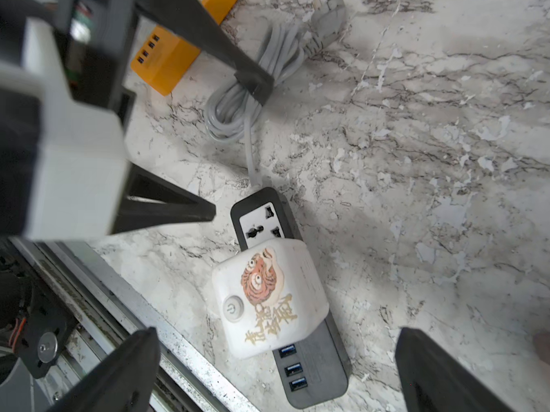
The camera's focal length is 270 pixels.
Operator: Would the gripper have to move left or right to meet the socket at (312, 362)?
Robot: Right
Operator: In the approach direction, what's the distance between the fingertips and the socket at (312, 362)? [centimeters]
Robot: Around 6.7 centimeters
